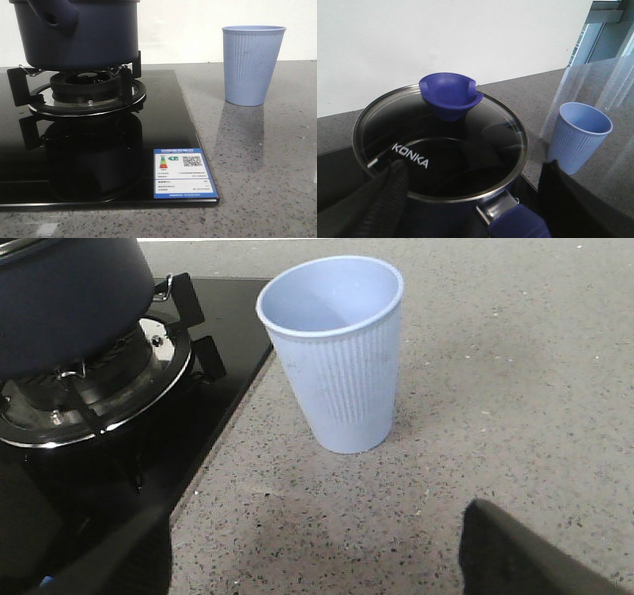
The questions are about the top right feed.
Identify whether the end effector should move up or down in the wrist image to point at the pot handle at pixel (515, 226). Tell me briefly.
Needs to go down.
if the hand moves 3.8 in straight ahead, does it still fall short of the pot handle at pixel (515, 226)
no
hmm, the pot handle at pixel (515, 226)... left of my hand or right? Tell me briefly.
Right.
